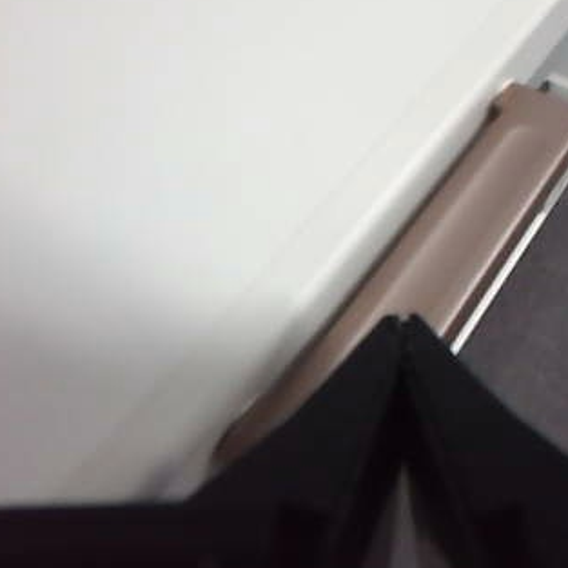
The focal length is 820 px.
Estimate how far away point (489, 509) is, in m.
0.07
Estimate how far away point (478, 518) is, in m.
0.07
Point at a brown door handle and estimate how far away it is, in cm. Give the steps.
Position in the image: (445, 258)
Edges: (375, 265), (457, 331)
Size in the image = √((457 − 375)² + (331 − 265)²) = 105 px
Actual size ≈ 2.6 cm
Distance from the camera = focal length × actual size ÷ size in the image = 820 × 2.6 ÷ 105 = 20.3 cm
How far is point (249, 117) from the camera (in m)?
0.21
